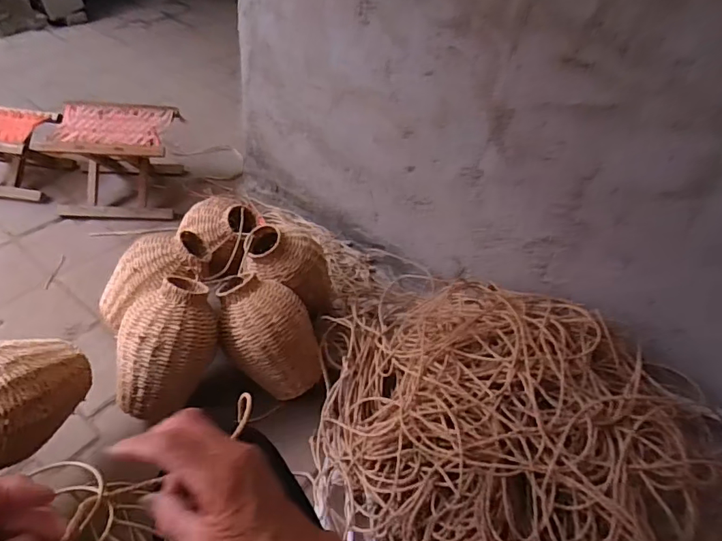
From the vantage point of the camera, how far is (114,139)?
1.282 meters

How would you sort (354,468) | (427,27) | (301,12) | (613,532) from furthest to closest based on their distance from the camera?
1. (301,12)
2. (427,27)
3. (354,468)
4. (613,532)

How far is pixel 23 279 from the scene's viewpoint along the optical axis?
116.3 centimetres

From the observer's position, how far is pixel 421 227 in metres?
1.266

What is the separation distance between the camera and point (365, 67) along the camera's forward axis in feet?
3.626

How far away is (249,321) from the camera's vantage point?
904 mm

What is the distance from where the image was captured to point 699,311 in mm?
1218

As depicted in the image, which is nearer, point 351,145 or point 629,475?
point 629,475

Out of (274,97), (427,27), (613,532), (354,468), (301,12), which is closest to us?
(613,532)

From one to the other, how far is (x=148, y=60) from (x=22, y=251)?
1.460 meters

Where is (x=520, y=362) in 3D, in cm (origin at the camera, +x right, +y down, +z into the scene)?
(26.5, 15.3, 84.9)

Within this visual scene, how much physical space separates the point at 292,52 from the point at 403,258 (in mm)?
598

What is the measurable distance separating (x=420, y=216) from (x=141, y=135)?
0.804m

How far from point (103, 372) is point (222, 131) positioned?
1137mm

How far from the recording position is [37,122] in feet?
4.569

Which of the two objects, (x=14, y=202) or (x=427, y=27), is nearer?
(x=427, y=27)

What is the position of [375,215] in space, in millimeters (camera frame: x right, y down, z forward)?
(36, -146, 1316)

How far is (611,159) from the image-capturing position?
37.09 inches

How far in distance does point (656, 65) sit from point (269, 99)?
92.9 centimetres

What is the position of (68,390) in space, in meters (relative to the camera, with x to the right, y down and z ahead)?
(-0.458, 0.189, 0.735)

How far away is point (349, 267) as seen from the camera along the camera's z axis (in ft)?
4.533

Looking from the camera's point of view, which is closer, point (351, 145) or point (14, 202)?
point (351, 145)

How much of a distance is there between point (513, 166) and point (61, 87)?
1.943 metres
